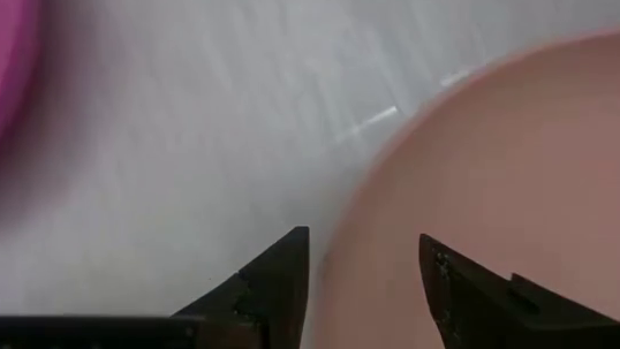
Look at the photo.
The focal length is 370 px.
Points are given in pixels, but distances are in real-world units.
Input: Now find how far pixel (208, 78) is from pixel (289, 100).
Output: 3.4 centimeters or so.
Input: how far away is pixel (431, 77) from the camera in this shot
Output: 13.5 centimeters from the camera.
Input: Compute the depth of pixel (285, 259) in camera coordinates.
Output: Somewhere near 8.3 centimeters.
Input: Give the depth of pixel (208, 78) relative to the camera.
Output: I'd say 14.6 centimeters.
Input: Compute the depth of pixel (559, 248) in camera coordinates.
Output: 12.3 centimeters or so.
